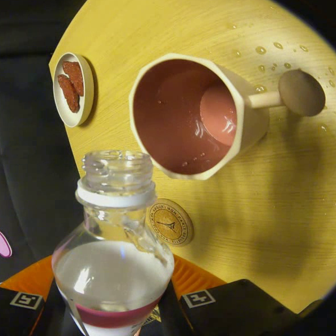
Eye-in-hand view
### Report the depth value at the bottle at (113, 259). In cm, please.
7.4

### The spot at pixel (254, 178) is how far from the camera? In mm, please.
198

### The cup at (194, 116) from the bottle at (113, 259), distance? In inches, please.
6.6

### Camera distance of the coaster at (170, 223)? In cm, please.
30.6

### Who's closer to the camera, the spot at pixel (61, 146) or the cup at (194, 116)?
cup at (194, 116)

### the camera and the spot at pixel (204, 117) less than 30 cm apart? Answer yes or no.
yes

